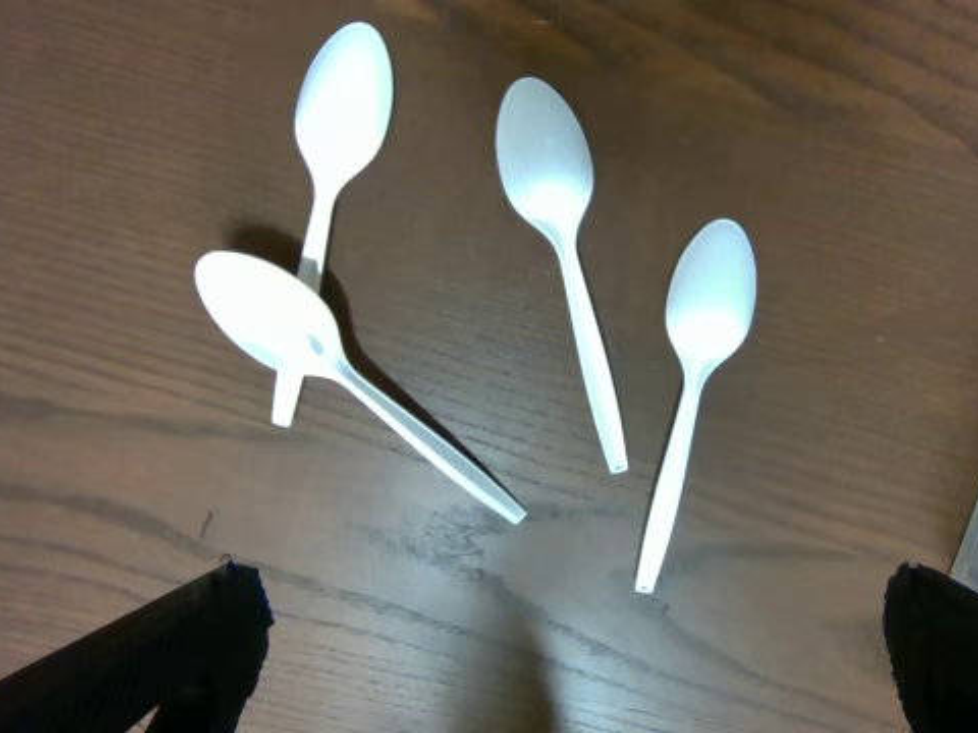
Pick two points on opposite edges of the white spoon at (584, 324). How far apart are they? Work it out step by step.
True size ≈ 16.9 cm
Opposite edges: (523, 78), (621, 471)
Size in the image = √((621 − 523)² + (471 − 78)²) = 405 px
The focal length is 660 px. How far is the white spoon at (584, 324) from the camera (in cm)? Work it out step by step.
Distance = focal length × true size / size in the image = 660 × 16.9 / 405 = 27.5 cm
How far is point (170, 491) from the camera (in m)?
0.292
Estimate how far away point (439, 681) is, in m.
0.310
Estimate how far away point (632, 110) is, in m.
0.268
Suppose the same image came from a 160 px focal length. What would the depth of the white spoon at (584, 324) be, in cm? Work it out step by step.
Distance = focal length × true size / size in the image = 160 × 16.9 / 405 = 6.7 cm
